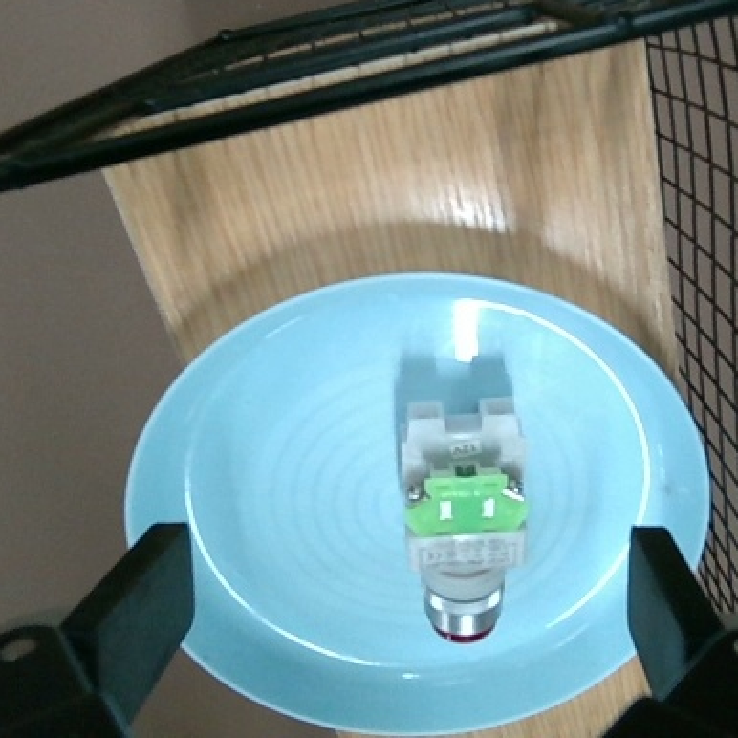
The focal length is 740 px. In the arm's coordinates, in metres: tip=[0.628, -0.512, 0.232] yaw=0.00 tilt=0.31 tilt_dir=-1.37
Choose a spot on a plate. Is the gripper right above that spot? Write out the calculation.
Plate: pixel (262, 490)
Going straight down, the gripper lands at: (408, 412)
Error right in the image: about -0.050 m
Error up in the image: about -0.036 m
Image right, in the arm's axes = (cos(yaw), sin(yaw)) = (cos(0.00), sin(0.00)) = (1.000, 0.000)
Image up, in the arm's axes = (-sin(yaw), cos(yaw)) = (0.000, 1.000)
Move = error right * image right + error up * image up = -0.050 * (1.000, 0.000) + (-0.036) * (0.000, 1.000) = (-0.050, -0.036) m
Goal = tip + move = (0.628, -0.512) + (-0.050, -0.036) = (0.578, -0.548) m
Distance to move = sqrt((-0.050)^2 + (-0.036)^2) = 0.062 m
Lined up (within 0.02 m)? 0.062 >= 0.02, so no
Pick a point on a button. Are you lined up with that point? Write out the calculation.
Button: pixel (461, 501)
Going straight down, the gripper lands at: (408, 412)
Error right in the image: about 0.014 m
Error up in the image: about -0.021 m
Image right, in the arm's axes = (cos(yaw), sin(yaw)) = (cos(0.00), sin(0.00)) = (1.000, 0.000)
Image up, in the arm's axes = (-sin(yaw), cos(yaw)) = (0.000, 1.000)
Move = error right * image right + error up * image up = 0.014 * (1.000, 0.000) + (-0.021) * (0.000, 1.000) = (0.014, -0.021) m
Goal = tip + move = (0.628, -0.512) + (0.014, -0.021) = (0.642, -0.533) m
Distance to move = sqrt(0.014^2 + (-0.021)^2) = 0.025 m
Lined up (within 0.02 m)? 0.025 >= 0.02, so no
